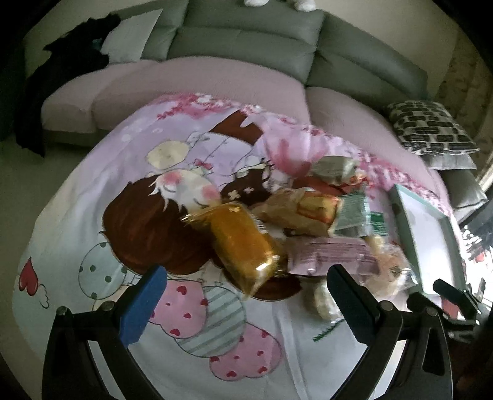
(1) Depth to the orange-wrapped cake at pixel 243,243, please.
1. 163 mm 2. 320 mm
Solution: 1.
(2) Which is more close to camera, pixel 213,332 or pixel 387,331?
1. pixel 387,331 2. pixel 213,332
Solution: 1.
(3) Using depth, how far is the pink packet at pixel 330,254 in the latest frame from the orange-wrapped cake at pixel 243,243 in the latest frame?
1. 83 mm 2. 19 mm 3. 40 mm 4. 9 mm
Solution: 1.
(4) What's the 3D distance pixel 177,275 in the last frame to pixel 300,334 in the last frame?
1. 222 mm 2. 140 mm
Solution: 2.
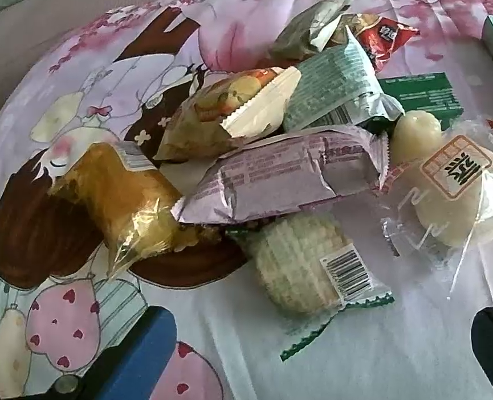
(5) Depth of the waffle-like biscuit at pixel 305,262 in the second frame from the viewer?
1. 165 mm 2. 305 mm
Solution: 1.
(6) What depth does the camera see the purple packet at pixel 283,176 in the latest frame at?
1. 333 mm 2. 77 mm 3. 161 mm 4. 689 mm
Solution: 3.
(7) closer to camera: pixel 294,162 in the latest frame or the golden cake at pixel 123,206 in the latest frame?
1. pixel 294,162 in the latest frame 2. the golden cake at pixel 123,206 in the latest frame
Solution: 1.
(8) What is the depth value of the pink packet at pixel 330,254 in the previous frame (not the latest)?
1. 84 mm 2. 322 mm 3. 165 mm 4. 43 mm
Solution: 3.
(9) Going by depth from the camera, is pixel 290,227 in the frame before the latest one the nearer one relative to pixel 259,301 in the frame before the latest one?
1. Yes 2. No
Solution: 2.
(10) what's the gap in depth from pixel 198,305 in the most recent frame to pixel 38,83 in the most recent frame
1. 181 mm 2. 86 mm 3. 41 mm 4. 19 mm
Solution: 1.
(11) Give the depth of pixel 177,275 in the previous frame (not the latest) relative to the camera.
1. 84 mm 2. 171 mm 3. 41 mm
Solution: 2.
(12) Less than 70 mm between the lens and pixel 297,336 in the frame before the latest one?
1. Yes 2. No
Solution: 2.
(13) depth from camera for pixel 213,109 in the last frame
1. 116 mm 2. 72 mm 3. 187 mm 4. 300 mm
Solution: 3.
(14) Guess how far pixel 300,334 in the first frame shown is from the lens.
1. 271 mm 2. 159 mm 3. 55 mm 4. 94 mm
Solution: 2.
